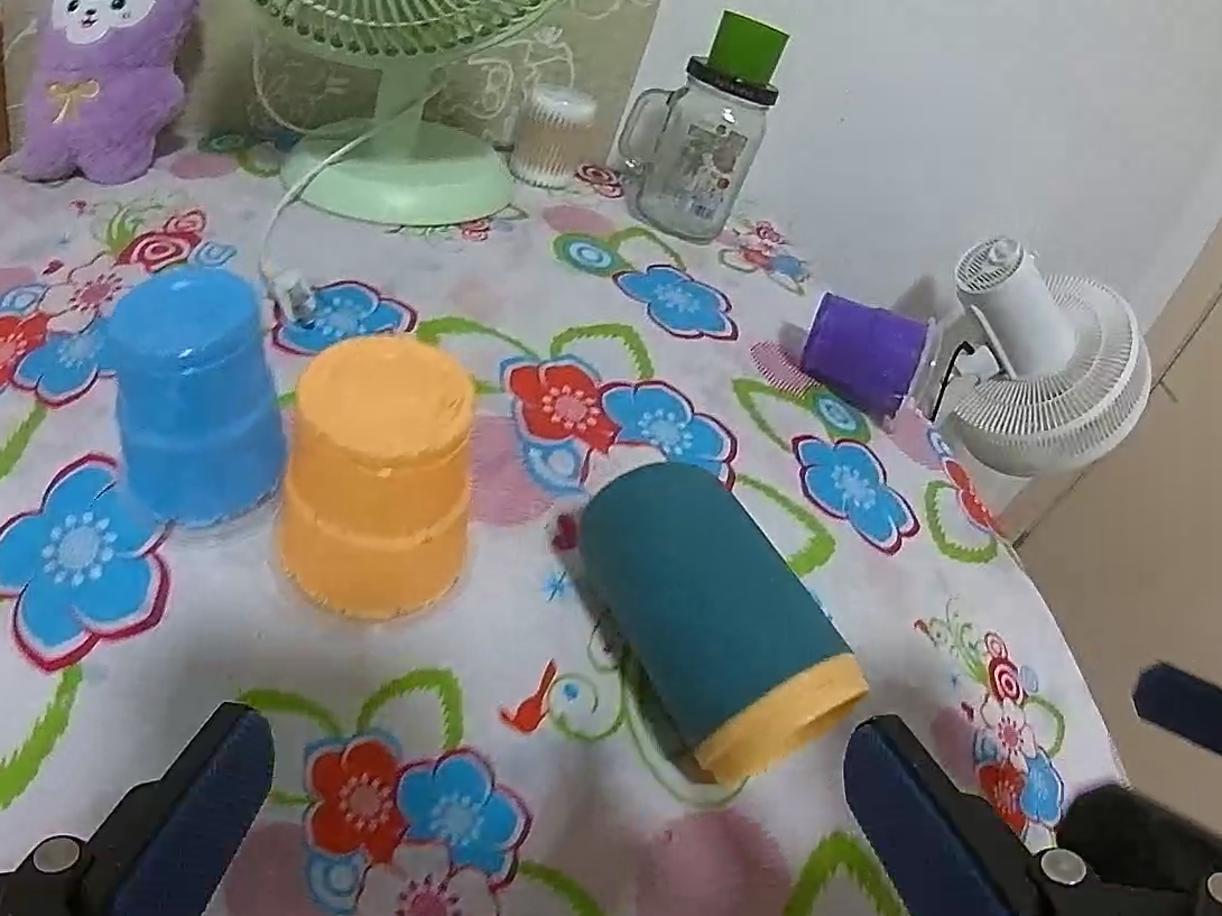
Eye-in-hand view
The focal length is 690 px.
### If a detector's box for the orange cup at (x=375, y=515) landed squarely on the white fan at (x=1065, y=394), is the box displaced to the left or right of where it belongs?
right

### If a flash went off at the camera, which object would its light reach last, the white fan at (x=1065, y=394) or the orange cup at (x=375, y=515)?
the white fan

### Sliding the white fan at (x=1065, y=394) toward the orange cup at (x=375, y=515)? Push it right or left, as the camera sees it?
left

